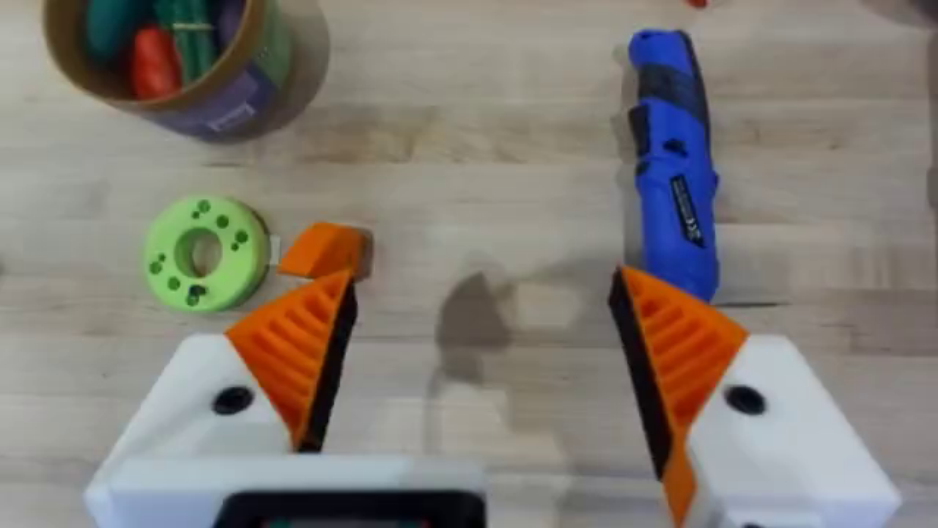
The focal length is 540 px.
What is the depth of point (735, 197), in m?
0.390
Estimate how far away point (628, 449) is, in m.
0.376
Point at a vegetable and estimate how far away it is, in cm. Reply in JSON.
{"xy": [154, 63], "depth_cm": 36.8}
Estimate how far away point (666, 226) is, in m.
0.350
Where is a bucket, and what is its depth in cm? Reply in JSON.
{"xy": [210, 112], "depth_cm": 35.8}
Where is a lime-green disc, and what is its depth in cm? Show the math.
Location: (200, 217)
Endpoints: (145, 254), (268, 254)
Span in pixels = 268 - 145 = 123 px
True span ≈ 9.1 cm
Distance from the camera = focal length × true span / span in pixels = 540 × 9.1 / 123 = 40.0 cm
